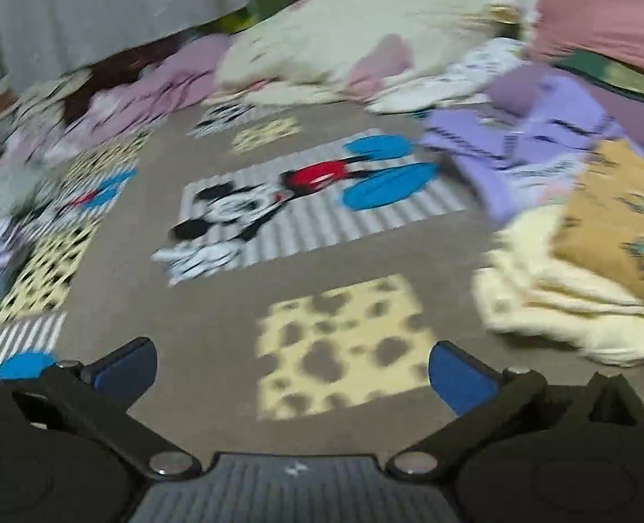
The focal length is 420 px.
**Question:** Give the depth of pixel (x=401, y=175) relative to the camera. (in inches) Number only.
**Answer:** 21.2

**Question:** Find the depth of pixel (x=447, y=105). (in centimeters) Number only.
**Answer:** 69.2

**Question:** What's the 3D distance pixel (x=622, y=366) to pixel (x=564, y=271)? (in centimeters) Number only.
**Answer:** 8.8

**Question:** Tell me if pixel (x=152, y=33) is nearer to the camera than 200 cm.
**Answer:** Yes

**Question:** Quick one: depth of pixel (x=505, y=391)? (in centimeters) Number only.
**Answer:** 8.1

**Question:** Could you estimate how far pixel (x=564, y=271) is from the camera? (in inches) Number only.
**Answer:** 10.4

